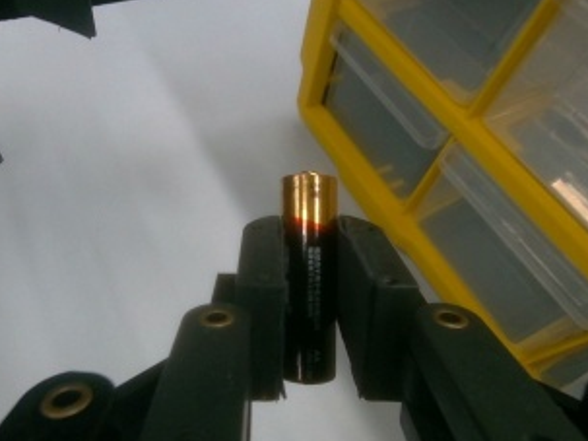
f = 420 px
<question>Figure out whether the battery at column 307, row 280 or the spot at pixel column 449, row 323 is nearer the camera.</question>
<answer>The spot at pixel column 449, row 323.</answer>
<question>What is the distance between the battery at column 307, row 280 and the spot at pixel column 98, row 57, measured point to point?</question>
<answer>37.5 cm.</answer>
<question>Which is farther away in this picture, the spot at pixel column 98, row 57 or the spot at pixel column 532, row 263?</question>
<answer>The spot at pixel column 98, row 57.</answer>
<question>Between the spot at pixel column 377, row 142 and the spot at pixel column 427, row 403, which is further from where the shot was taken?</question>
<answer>The spot at pixel column 377, row 142.</answer>
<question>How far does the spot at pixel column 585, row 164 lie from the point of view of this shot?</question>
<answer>19.5 cm.</answer>
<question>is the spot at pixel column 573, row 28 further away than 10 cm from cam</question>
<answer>Yes.</answer>
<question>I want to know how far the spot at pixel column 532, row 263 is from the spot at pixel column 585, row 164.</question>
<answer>5.3 cm.</answer>
